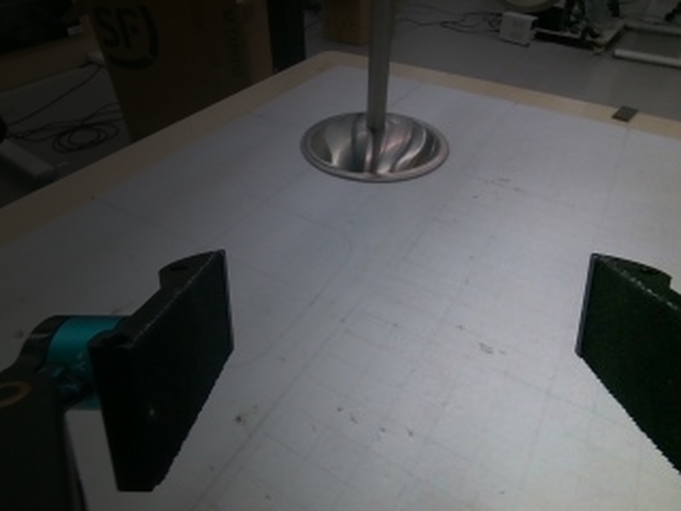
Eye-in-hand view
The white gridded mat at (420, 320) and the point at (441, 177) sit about 7.1 in from each other.
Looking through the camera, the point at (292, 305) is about 12.0 in away.
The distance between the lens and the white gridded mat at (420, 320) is 11.6 in.
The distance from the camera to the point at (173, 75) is 61.9 in.
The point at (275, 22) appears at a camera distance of 54.6 in.
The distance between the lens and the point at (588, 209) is 15.2 in.
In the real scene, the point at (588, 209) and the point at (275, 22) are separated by 49.7 in, point to point.
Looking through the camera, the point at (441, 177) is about 16.8 in away.
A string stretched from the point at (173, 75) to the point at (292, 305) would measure 59.6 in.
